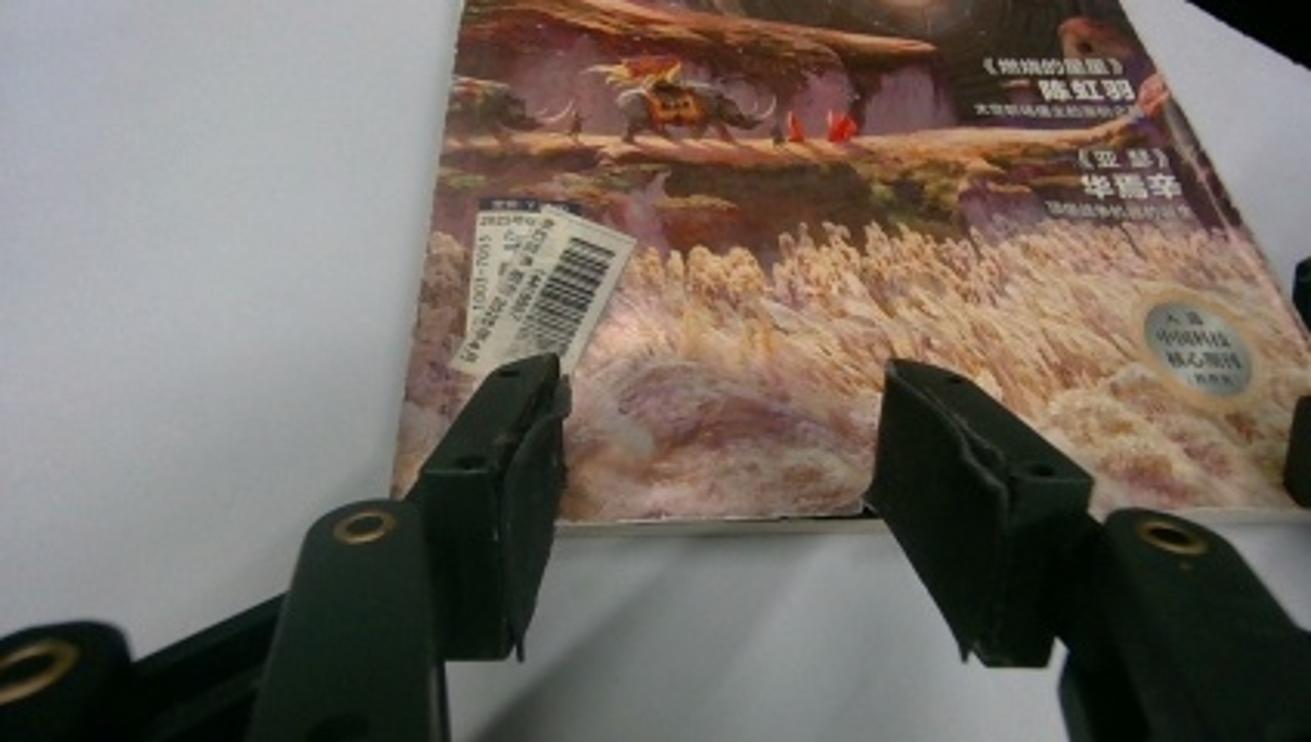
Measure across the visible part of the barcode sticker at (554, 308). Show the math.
Physical size ~ 2.0 cm
Edge pixels: (499, 281), (593, 328)
Size in the image = sqrt((593 - 499)**2 + (328 - 281)**2) = 105 px
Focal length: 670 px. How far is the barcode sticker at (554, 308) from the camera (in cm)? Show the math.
Depth = focal length * physical size / size in the image = 670 * 2.0 / 105 = 12.8 cm
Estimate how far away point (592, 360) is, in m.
0.120
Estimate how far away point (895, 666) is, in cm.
11.1
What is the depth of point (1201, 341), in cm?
14.5
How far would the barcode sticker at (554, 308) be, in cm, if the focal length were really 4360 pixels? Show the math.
Depth = focal length * physical size / size in the image = 4360 * 2.0 / 105 = 83.0 cm
